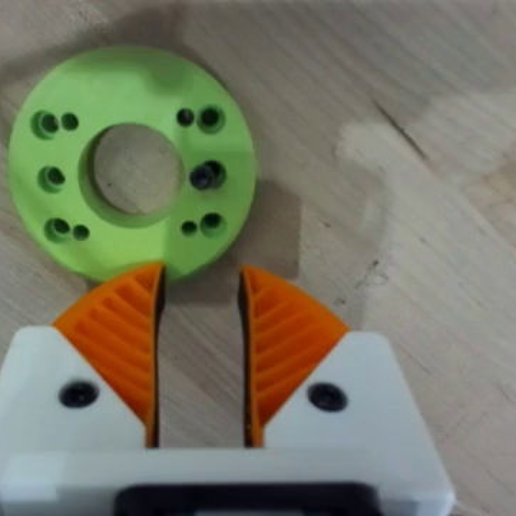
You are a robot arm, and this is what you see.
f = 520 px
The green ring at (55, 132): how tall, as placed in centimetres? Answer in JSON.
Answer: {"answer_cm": 2.3}
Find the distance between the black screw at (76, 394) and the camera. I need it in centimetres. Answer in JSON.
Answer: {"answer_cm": 11.2}
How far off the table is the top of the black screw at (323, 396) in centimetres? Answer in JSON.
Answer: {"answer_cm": 11.3}
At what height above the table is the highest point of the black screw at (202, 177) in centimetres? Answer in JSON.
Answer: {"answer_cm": 2.4}
